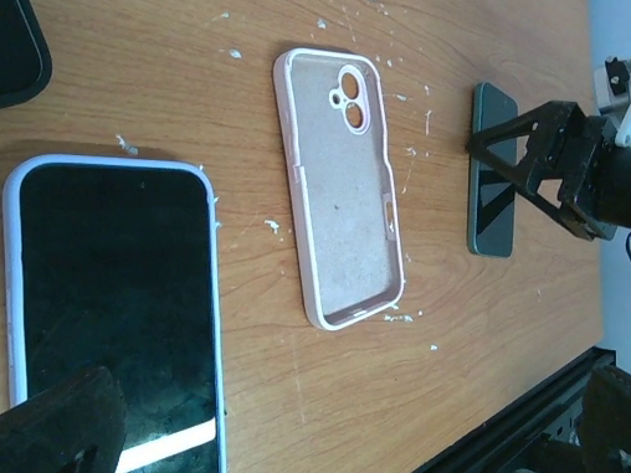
How far away from the viewer does the surface at x=332, y=425 sit? [m]
Answer: 0.28
Checking: how far is the surface at x=116, y=191 from my camera right now? [m]
Answer: 0.18
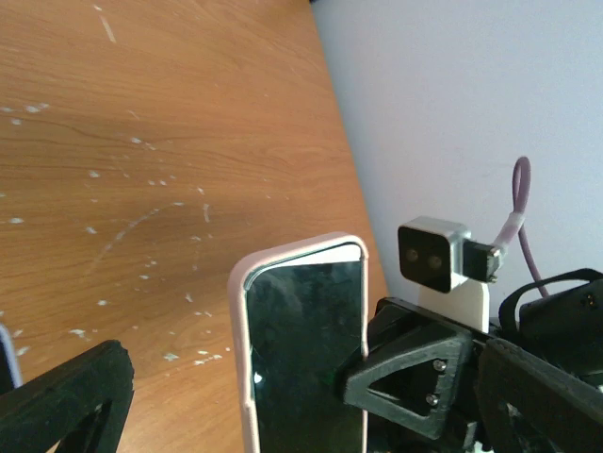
How far away from the viewer does the surface at x=486, y=108 sit? [m]
Answer: 0.65
Checking: how far is the surface at x=194, y=284 from my camera right now? [m]
Answer: 0.35
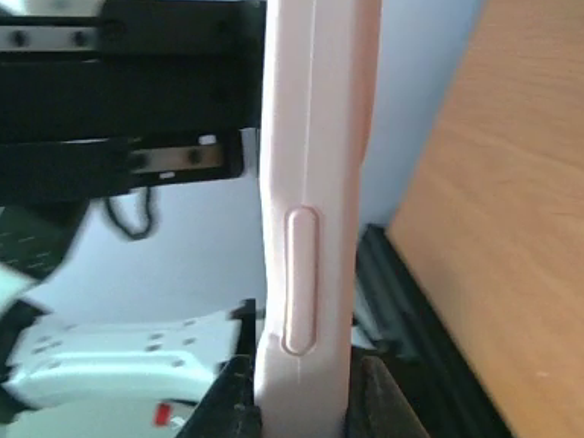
How far away from the viewer does the surface at x=452, y=60 sit? [m]
Answer: 0.70
Checking: how far is the surface at x=38, y=142 from my camera right now? [m]
Answer: 0.20
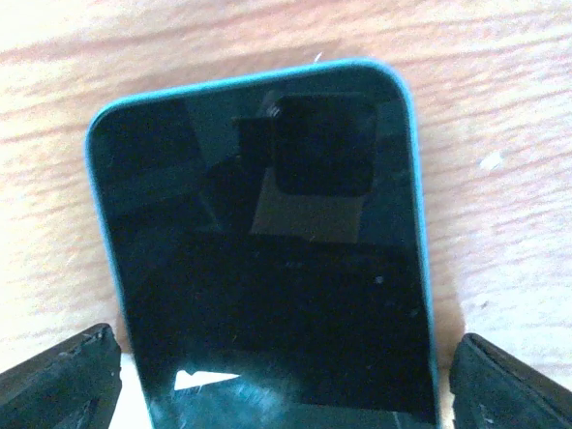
How far away from the viewer does the surface at x=60, y=166 sit? [m]
Answer: 0.09
Checking: how far is the surface at x=361, y=10 from my camera right now? [m]
Answer: 0.08
